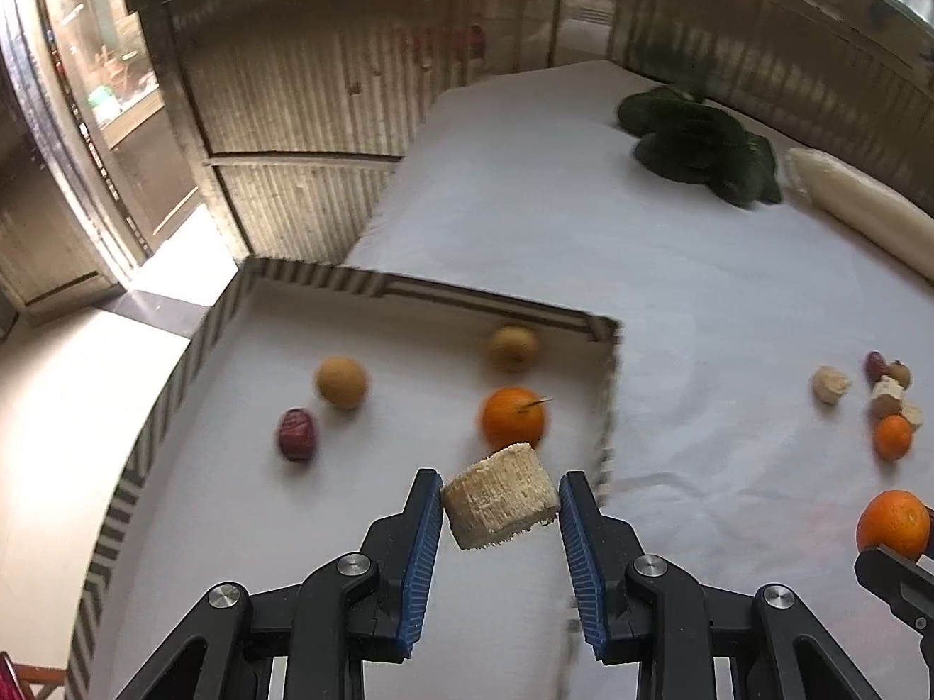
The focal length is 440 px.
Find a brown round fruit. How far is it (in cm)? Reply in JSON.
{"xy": [513, 347], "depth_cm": 21.9}
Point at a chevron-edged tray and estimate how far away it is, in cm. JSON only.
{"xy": [149, 429], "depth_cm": 17.2}
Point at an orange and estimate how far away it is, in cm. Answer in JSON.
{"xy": [511, 415], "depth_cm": 19.0}
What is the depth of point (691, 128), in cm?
32.8
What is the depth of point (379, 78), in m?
0.555
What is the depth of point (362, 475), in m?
0.202
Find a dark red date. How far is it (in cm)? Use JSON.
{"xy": [296, 433], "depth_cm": 19.4}
